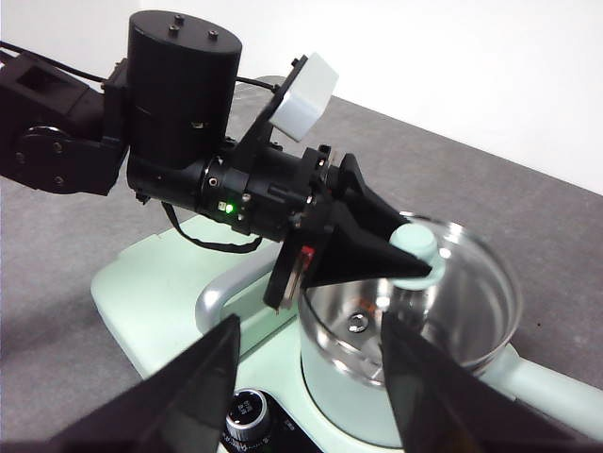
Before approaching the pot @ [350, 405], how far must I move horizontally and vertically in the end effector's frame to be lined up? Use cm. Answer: right 2.9 / down 15.5
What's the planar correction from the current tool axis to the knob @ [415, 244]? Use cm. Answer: right 7.0 / down 4.3
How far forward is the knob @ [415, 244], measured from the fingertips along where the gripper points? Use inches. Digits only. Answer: 6.1
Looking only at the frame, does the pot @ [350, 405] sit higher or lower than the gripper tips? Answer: lower
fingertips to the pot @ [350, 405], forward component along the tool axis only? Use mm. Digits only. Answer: 130
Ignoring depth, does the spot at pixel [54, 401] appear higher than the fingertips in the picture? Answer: no
